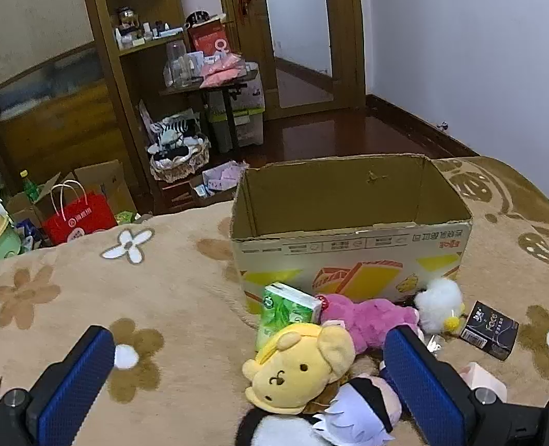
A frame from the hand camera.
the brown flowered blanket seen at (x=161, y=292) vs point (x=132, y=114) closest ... the brown flowered blanket seen at (x=161, y=292)
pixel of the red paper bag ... (x=79, y=225)
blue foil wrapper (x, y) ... not in view
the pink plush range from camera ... 11.1 in
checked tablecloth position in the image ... checked tablecloth not visible
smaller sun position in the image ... smaller sun not found
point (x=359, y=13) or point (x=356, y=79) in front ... point (x=359, y=13)
